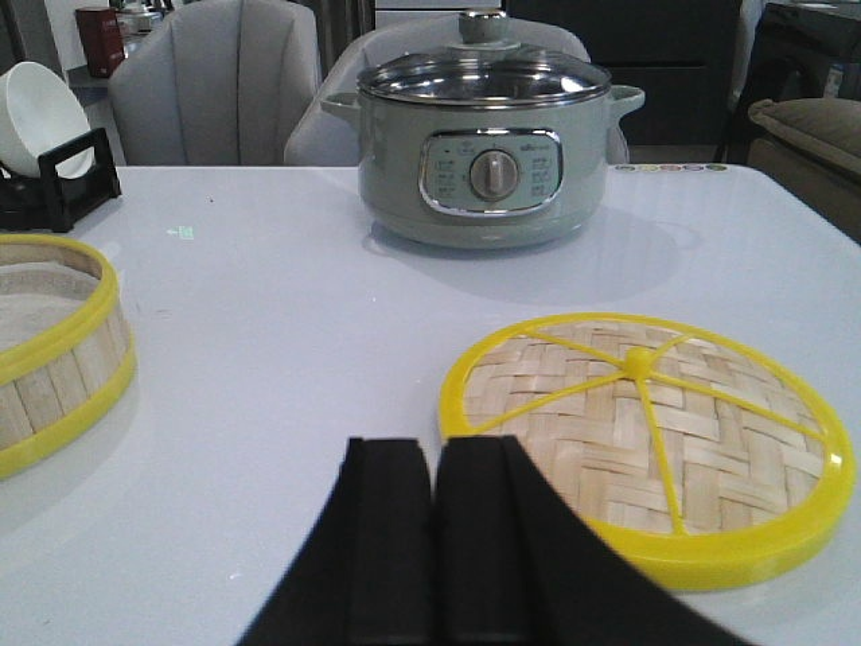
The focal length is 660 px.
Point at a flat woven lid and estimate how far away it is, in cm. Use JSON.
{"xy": [646, 436], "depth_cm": 33.2}
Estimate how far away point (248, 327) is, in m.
0.501
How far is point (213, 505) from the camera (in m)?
0.342
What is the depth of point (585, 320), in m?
0.461
